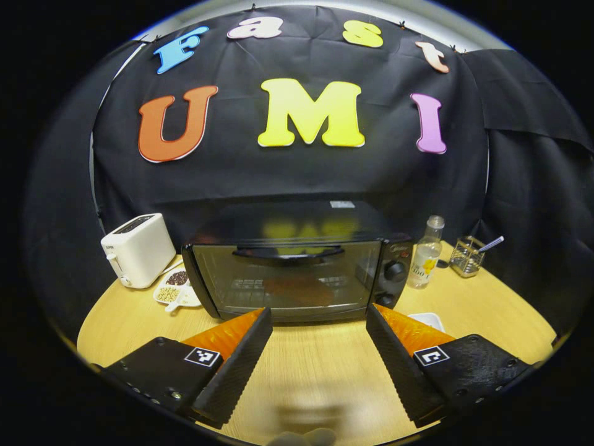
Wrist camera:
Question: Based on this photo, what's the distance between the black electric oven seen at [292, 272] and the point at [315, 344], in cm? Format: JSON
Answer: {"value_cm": 14.9}

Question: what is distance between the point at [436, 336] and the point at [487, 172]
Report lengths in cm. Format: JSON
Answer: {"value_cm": 103.5}

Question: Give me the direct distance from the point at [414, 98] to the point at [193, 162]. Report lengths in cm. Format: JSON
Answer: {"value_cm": 79.9}

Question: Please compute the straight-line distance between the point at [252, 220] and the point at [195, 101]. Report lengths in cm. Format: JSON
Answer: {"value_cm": 52.1}

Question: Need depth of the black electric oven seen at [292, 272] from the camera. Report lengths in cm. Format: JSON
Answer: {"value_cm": 25.3}

